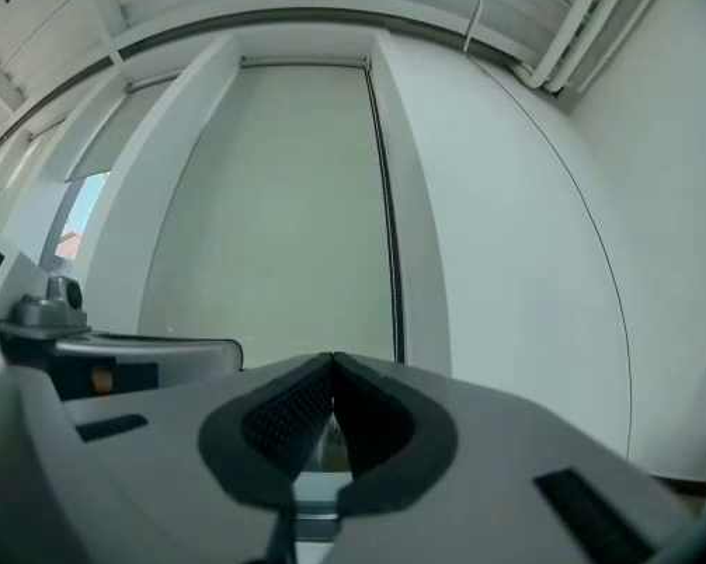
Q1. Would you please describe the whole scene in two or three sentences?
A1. The view is from a camera mounted on a gripper, whose grey body and black fingers fill the lower part of the picture. Beyond it is a white room with tall, recessed windows and pale blinds, one of which is partly raised to show some sky and a reddish roof. White pipes run near the ceiling at the upper right.

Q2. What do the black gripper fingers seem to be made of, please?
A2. Rubber or flexible plastic

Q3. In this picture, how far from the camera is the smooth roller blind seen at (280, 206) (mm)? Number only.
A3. 570

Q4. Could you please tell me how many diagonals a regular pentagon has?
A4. A regular pentagon has five diagonals.

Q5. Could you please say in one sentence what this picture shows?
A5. It shows a wide-angle view past a grey and black gripper towards a white wall with tall windows covered by pale blinds.

